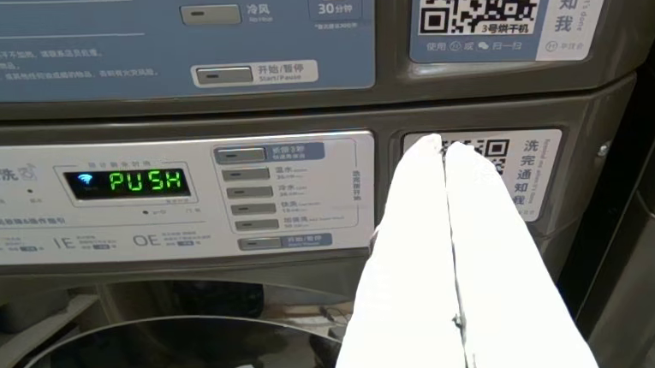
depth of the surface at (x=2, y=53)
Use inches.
11 in
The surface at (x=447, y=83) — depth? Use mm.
306 mm
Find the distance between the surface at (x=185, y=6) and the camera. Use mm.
271 mm
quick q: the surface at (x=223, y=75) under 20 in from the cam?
Yes
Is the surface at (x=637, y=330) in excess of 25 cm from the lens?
Yes
